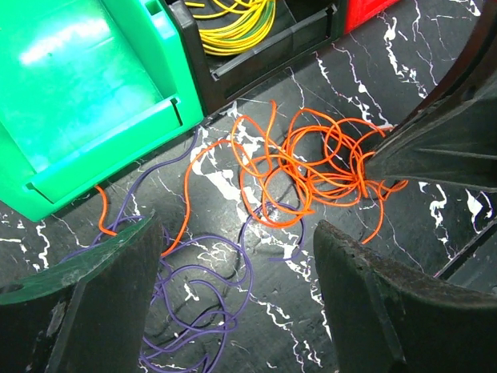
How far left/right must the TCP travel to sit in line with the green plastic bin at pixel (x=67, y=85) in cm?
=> Left 11.3 cm
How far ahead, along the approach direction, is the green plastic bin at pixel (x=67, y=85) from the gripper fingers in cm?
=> 11.5 cm
